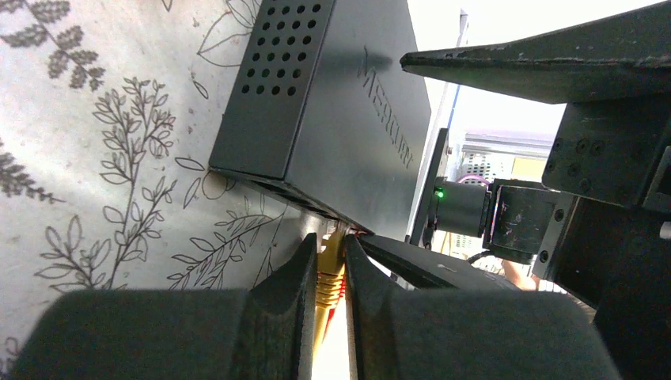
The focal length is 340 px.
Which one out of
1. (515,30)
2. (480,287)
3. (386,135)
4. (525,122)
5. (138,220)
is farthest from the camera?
(525,122)

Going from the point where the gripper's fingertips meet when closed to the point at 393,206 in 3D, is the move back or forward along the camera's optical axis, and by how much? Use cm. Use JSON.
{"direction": "forward", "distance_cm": 3.1}

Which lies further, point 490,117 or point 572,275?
point 490,117

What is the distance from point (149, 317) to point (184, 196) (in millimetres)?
59

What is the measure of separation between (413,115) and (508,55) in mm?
74

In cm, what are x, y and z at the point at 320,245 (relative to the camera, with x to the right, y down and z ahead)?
(-0.7, 2.3, 14.9)

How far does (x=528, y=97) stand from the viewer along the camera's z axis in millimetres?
145

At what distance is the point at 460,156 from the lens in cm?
76.2

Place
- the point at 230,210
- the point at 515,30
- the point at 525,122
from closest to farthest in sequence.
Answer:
the point at 230,210 < the point at 515,30 < the point at 525,122

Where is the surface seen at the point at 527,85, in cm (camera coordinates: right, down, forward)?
(7.2, -4.1, 12.8)

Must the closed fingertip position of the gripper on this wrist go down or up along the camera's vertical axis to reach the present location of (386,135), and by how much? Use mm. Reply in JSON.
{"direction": "up", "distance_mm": 44}

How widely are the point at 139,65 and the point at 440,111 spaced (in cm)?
41.1

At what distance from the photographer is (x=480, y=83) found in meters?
0.138

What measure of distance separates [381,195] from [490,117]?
64.6 cm

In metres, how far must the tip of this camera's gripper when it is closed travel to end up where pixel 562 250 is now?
0.102

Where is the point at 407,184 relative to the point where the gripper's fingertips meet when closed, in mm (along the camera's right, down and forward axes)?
(44, -24, 53)

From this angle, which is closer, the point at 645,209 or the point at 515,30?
the point at 645,209

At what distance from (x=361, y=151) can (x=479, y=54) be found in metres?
0.054

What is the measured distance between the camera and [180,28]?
0.077m

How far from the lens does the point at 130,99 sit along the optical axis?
69 millimetres

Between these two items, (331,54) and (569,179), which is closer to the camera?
(331,54)

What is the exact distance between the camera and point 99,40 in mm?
62

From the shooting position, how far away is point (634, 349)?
101mm

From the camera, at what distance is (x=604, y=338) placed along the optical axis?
111 millimetres

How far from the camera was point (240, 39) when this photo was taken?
95 millimetres

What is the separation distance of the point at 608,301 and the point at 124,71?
6.05 inches

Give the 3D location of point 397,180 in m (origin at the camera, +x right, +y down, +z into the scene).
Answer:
(0.032, -0.007, 0.178)
